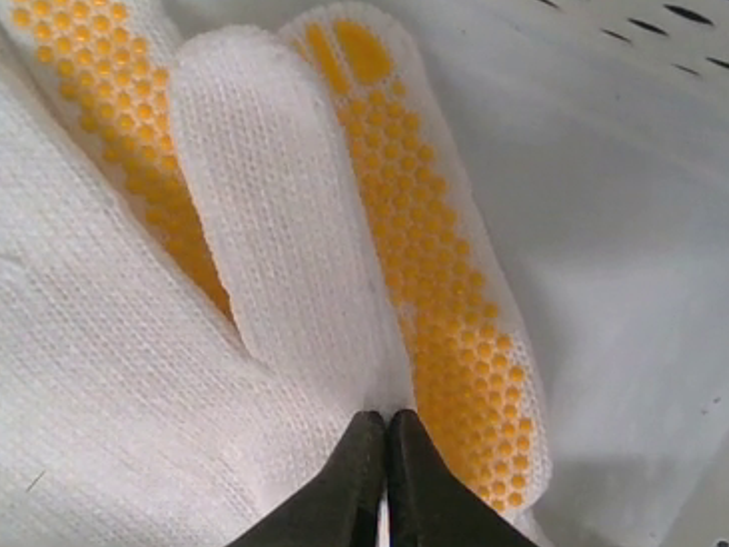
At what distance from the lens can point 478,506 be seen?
9.3cm

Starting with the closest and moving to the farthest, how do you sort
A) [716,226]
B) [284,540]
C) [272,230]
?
1. [284,540]
2. [272,230]
3. [716,226]

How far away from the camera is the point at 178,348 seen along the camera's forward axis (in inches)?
6.18

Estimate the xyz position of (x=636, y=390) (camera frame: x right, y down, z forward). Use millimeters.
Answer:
(65, 28, 183)

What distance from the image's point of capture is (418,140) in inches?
6.04

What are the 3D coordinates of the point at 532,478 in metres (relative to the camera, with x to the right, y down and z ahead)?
(0.035, 0.043, 0.160)

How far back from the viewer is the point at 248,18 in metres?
0.158

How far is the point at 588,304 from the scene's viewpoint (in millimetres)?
178

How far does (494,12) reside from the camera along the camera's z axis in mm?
157

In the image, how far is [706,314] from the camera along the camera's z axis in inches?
7.02

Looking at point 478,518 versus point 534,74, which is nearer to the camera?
point 478,518

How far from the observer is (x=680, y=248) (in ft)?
0.573

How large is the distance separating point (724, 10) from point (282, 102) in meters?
0.075

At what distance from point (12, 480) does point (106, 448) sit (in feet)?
0.079

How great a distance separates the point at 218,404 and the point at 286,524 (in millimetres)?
74

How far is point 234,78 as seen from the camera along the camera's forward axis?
0.146 meters

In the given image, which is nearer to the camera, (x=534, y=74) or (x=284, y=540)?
(x=284, y=540)

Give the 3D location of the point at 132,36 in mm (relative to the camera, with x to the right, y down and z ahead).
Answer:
(-43, -44, 150)

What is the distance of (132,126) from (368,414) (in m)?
0.071

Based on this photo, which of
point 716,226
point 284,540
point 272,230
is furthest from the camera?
point 716,226

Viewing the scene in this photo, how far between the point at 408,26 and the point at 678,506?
0.131 meters

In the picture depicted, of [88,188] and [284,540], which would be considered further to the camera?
[88,188]
